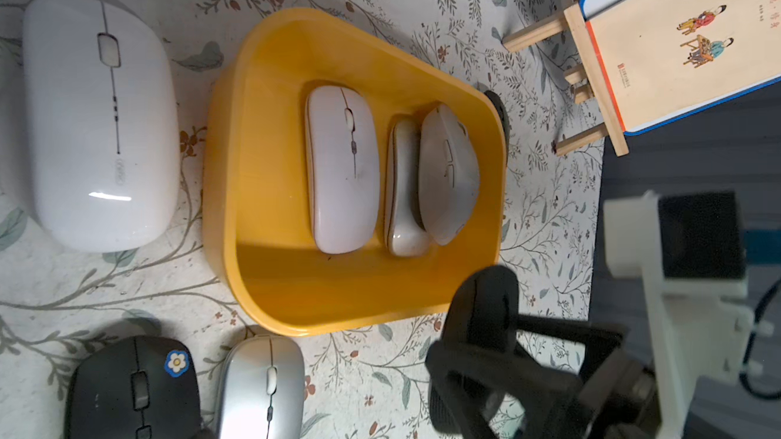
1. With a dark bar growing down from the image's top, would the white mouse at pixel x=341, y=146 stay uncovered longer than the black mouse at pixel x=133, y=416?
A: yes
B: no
B
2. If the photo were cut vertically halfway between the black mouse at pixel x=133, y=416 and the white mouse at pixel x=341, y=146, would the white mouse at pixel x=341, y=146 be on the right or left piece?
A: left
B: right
B
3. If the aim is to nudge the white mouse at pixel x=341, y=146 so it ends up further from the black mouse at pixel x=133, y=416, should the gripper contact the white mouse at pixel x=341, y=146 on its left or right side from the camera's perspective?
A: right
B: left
B
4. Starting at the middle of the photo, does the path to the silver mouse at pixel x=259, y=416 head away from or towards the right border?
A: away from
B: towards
A
